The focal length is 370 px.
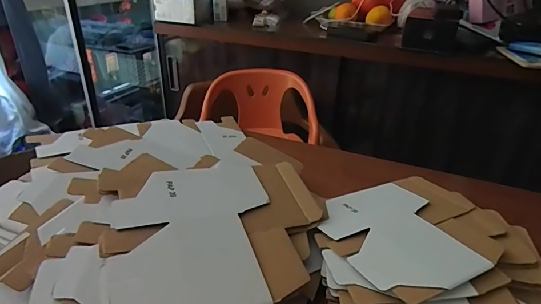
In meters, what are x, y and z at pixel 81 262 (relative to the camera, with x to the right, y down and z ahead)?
(-0.185, 0.108, 0.362)

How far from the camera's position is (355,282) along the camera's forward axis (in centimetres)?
38.7

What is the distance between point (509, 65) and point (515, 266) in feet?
2.466

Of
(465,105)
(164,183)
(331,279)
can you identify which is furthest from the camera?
(465,105)

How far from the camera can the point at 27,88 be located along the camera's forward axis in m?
1.884

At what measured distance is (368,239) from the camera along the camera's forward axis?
440 millimetres

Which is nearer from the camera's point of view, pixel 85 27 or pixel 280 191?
pixel 280 191

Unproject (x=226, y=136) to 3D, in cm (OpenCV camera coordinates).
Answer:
(-8.8, -3.2, 73.8)

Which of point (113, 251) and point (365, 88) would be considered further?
point (365, 88)

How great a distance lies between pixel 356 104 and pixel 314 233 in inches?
35.83

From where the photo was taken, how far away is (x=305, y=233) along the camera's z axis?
45.5 cm

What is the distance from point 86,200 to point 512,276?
49.7 centimetres

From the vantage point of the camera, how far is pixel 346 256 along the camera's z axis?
41.2 centimetres

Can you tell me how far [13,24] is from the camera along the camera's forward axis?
172.8 centimetres

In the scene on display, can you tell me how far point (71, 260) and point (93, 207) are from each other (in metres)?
0.071

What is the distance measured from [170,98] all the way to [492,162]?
3.941 ft

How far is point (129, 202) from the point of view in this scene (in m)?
0.413

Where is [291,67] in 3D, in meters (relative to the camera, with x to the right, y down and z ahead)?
(0.074, -0.306, 1.324)

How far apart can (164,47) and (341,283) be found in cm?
125.1

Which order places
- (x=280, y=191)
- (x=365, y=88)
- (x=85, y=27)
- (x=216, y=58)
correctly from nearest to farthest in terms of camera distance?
(x=280, y=191) < (x=365, y=88) < (x=216, y=58) < (x=85, y=27)

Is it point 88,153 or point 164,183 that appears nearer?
point 164,183

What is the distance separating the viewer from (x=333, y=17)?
1.298 metres

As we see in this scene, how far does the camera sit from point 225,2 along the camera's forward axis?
1319 mm
